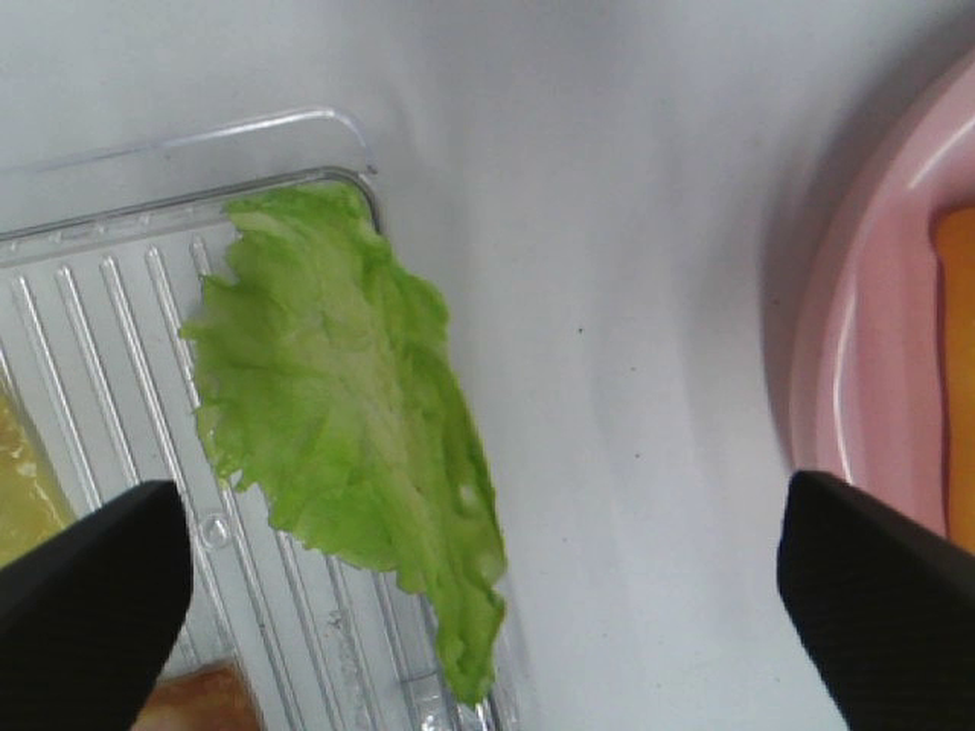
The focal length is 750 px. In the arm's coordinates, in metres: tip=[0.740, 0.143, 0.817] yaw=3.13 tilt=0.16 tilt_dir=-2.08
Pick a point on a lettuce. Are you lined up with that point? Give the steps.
Lettuce: at (332, 404)
Going straight down, the gripper lands at: (467, 446)
Gap right in the image: about -0.030 m
Gap up in the image: about 0.001 m
Image right, in the arm's axes = (cos(yaw), sin(yaw)) = (cos(3.13), sin(3.13)) = (-1.000, 0.012)
Image up, in the arm's axes = (-sin(yaw), cos(yaw)) = (-0.012, -1.000)
Move = gap right * image right + gap up * image up = -0.030 * (-1.000, 0.012) + 0.001 * (-0.012, -1.000) = (0.030, -0.001) m
New position = tip + move = (0.740, 0.143) + (0.030, -0.001) = (0.770, 0.142) m
Length of the move = sqrt(0.030^2 + (-0.001)^2) = 0.030 m
Lined up (within 0.02 m)? 0.030 >= 0.02, so no
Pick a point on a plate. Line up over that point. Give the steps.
Plate: at (864, 395)
Going straight down, the gripper lands at: (467, 446)
Gap right in the image: about 0.111 m
Gap up in the image: about -0.003 m
Image right, in the arm's axes = (cos(yaw), sin(yaw)) = (cos(3.13), sin(3.13)) = (-1.000, 0.012)
Image up, in the arm's axes = (-sin(yaw), cos(yaw)) = (-0.012, -1.000)
Move = gap right * image right + gap up * image up = 0.111 * (-1.000, 0.012) + (-0.003) * (-0.012, -1.000) = (-0.111, 0.004) m
New position = tip + move = (0.740, 0.143) + (-0.111, 0.004) = (0.629, 0.147) m
Length of the move = sqrt((-0.111)^2 + 0.004^2) = 0.111 m
Already lined up (within 0.02 m)? 0.111 >= 0.02, so no
